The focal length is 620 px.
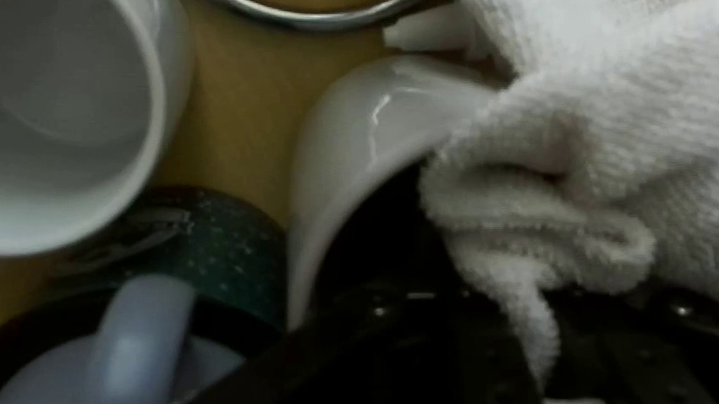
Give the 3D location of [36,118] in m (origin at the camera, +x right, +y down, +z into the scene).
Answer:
(-0.108, -0.028, 0.210)

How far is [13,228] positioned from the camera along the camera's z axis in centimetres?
15.2

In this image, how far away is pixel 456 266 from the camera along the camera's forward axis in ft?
0.449

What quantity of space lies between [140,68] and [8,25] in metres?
0.041

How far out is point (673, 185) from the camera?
0.388ft

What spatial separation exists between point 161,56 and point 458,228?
0.077 m

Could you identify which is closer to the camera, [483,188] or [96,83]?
[483,188]

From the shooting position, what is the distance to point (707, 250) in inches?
4.81

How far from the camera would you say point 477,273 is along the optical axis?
13.0 centimetres

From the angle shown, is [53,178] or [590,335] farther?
[53,178]

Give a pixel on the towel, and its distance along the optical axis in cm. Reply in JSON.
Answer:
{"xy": [669, 110], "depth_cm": 11.1}

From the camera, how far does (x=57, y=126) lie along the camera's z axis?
212 millimetres

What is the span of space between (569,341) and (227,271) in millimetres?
92

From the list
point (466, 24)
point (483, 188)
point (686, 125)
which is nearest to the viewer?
point (686, 125)

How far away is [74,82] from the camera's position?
20.9 centimetres

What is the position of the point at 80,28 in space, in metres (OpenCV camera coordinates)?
(-0.091, -0.057, 0.204)

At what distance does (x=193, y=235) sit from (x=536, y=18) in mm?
110

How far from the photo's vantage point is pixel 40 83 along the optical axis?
8.17 inches

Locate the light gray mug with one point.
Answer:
[353,130]
